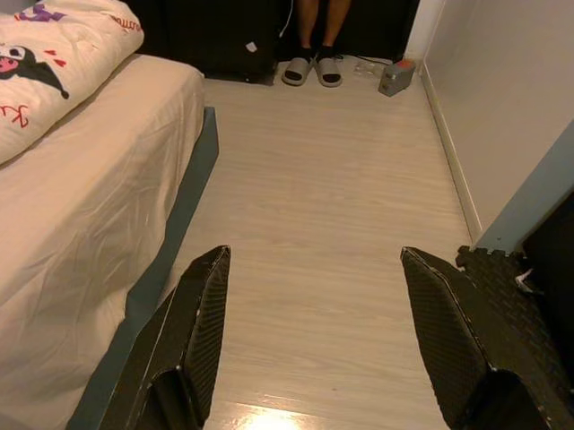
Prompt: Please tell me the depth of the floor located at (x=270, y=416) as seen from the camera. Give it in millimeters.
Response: Roughly 788 millimeters

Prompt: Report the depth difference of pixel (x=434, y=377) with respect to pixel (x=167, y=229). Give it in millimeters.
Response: Roughly -860 millimeters

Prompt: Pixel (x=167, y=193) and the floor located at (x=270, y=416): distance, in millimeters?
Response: Roughly 544 millimeters

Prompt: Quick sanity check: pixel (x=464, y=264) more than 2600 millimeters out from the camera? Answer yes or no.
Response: No

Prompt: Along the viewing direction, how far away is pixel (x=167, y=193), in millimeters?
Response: Roughly 861 millimeters

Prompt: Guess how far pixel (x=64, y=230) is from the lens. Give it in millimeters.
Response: Roughly 569 millimeters

